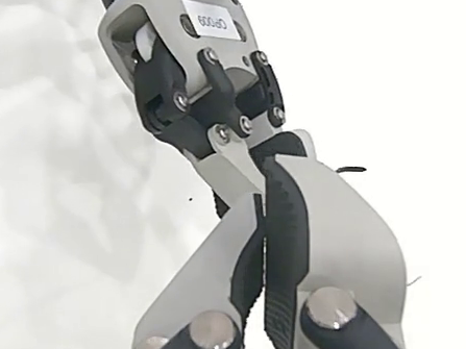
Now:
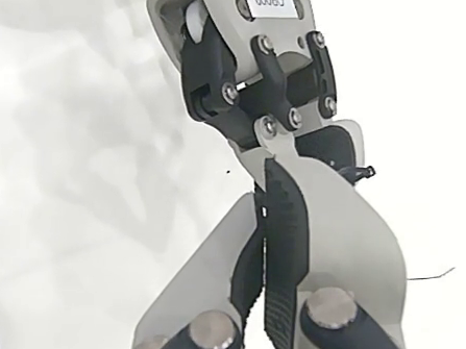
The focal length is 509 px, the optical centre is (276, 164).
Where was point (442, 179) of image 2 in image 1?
[403, 192]
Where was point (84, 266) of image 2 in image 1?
[56, 299]
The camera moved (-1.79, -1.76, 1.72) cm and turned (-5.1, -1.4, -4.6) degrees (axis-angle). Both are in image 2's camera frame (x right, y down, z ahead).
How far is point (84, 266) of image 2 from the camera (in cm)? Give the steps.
Same point in image 1: (56, 299)
Lens distortion: small
With the camera's turn undone = (56, 299) rotated by (5.1, 1.4, 4.6) degrees = (66, 233)
Shift in y = 233 - 266 = -33 px
Pixels from centre = 233 - 164 = 69 px
Depth = (focal length * move down - pixels from centre * move ahead) / shift = (509 * (-1.76) - 69 * 1.72) / (-33) = (-895.84 - 118.68) / (-33) = -1014.52 / (-33) = 30.7 cm
